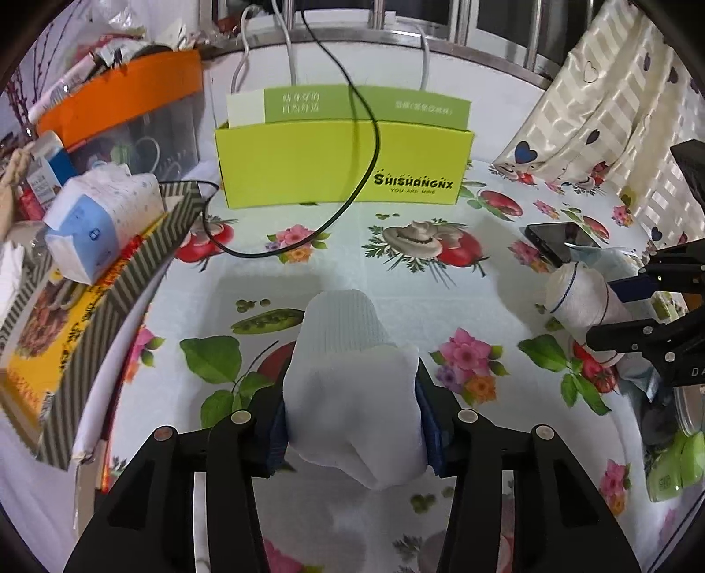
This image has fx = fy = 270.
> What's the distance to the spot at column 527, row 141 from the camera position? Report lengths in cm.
35.7 centimeters
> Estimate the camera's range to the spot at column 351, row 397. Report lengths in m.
0.078 meters
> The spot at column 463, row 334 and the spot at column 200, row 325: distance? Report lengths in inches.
7.4 inches
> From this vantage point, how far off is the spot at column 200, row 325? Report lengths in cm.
17.3 centimeters
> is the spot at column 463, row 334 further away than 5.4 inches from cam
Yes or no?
yes
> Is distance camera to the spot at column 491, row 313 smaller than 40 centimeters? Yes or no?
yes
